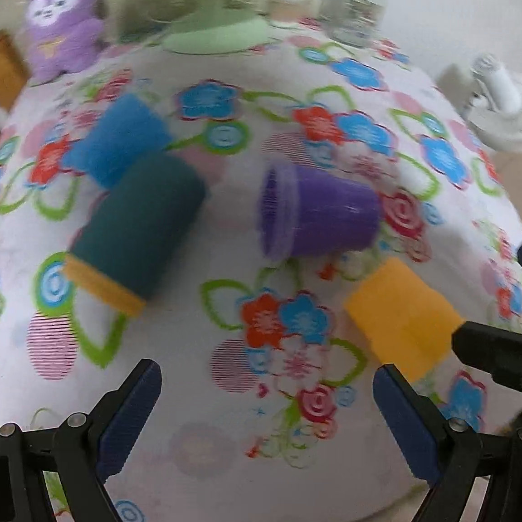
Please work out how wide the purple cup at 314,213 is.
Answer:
About 5.7cm
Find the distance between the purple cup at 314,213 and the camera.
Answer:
About 15.5cm
